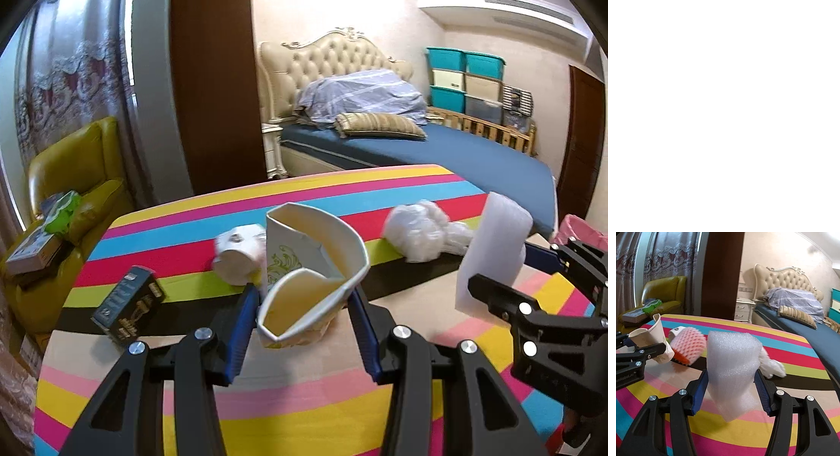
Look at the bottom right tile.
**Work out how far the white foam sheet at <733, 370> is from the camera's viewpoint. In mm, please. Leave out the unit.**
89

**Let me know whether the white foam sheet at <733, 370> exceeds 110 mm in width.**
No

